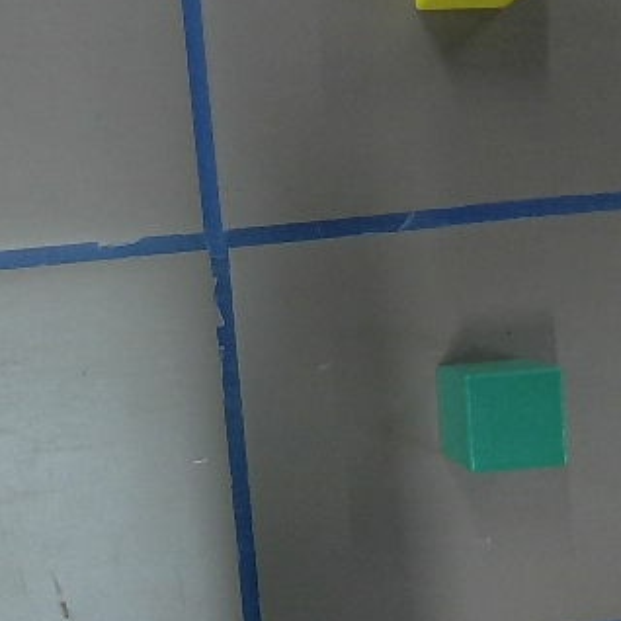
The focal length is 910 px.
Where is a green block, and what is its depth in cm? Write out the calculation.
Location: (500, 407)
Opposite edges: (441, 420), (565, 411)
Apparent span = sqrt((565 - 441)^2 + (420 - 411)^2) = 124 px
Real span ≈ 6.1 cm
Distance = focal length * real span / apparent span = 910 * 6.1 / 124 = 44.8 cm
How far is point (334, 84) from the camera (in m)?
0.477
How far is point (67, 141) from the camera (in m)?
0.477
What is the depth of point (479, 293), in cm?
48.8
